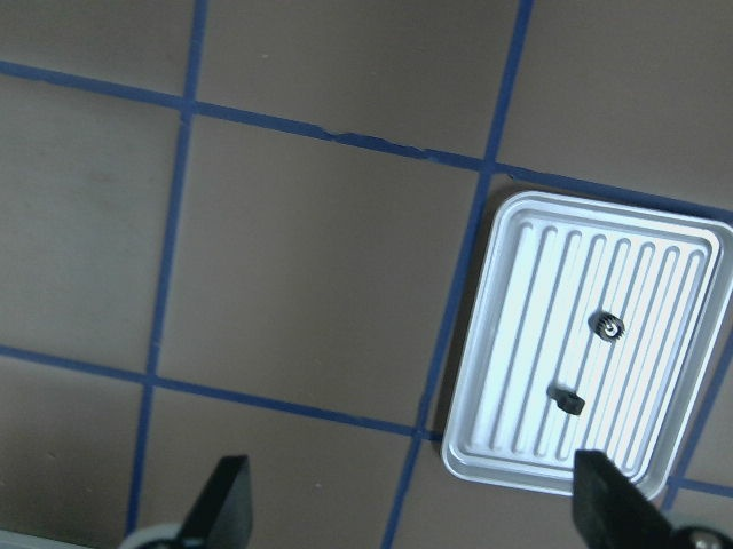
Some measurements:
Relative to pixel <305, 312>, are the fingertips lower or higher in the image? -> In the image, the fingertips appear lower than pixel <305, 312>.
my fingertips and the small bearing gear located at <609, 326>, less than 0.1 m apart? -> No.
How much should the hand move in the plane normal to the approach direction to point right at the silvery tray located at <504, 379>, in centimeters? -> The gripper should go 10.4 cm right and 6.6 cm down.
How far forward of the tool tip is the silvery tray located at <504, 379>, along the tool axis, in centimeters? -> I'd say 29.4 cm.
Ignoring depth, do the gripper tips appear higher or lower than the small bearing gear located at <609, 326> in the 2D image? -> In the 2D image, the gripper tips appear lower than the small bearing gear located at <609, 326>.
